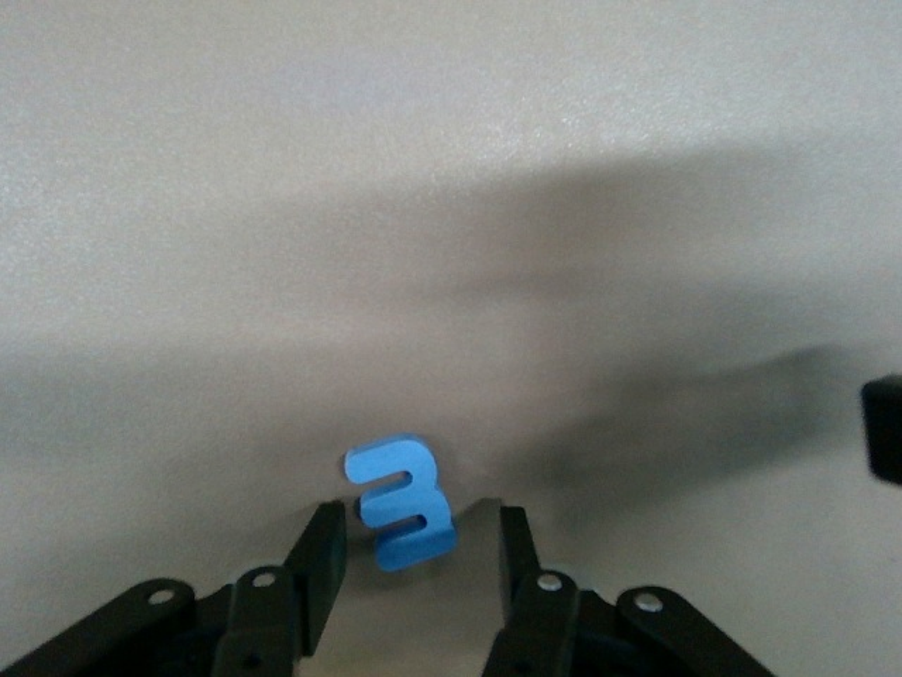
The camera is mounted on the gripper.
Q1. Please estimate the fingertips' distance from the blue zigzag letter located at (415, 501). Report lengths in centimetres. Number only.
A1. 2.2

